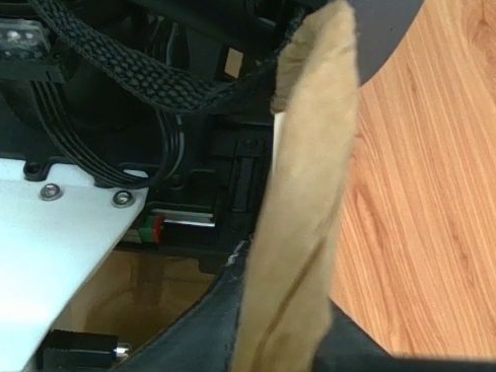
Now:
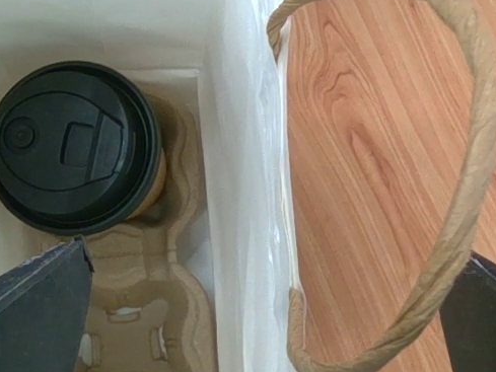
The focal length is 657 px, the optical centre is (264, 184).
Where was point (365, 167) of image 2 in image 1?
[365, 226]
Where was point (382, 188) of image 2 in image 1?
[377, 247]
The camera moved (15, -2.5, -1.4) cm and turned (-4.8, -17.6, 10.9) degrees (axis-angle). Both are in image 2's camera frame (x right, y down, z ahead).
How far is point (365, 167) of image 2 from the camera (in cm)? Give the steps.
In image 1: (365, 226)
Lens distortion: small
Corrected for the turn = (365, 226) rotated by (4.8, 17.6, -10.9) degrees = (589, 130)
Disparity in x = 589 - 365 = 224 px
Pixels from centre = 589 - 264 = 325 px
Depth = (focal length · move right - pixels from centre · move ahead) / disparity = (657 · 15 - 325 · (-1.4)) / 224 = (9855 - (-455)) / 224 = 10310 / 224 = 46.0 cm
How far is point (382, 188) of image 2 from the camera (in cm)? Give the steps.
In image 1: (377, 247)
Lens distortion: small
Corrected for the turn = (377, 247) rotated by (4.8, 17.6, -10.9) degrees = (608, 150)
Disparity in x = 608 - 382 = 226 px
Pixels from centre = 608 - 264 = 344 px
Depth = (focal length · move right - pixels from centre · move ahead) / disparity = (657 · 15 - 344 · (-1.4)) / 226 = (9855 - (-481.6)) / 226 = 10336.6 / 226 = 45.7 cm
